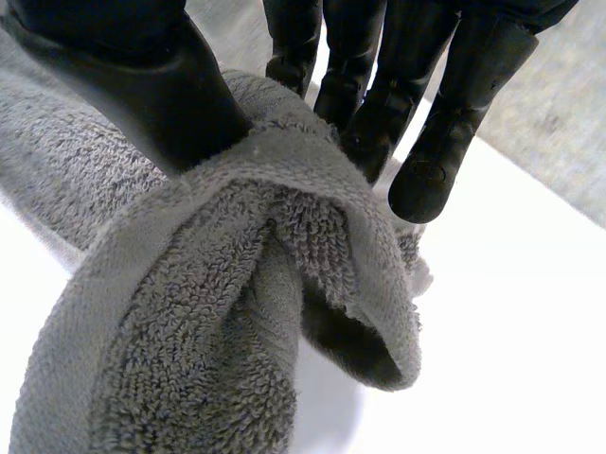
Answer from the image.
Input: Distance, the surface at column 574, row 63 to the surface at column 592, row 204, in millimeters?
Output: 187
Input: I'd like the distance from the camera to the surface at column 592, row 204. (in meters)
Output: 0.50
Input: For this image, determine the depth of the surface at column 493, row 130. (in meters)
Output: 0.56
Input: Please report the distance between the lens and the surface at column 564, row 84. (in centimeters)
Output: 49
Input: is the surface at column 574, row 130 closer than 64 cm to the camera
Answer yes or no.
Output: yes
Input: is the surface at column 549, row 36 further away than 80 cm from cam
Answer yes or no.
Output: no
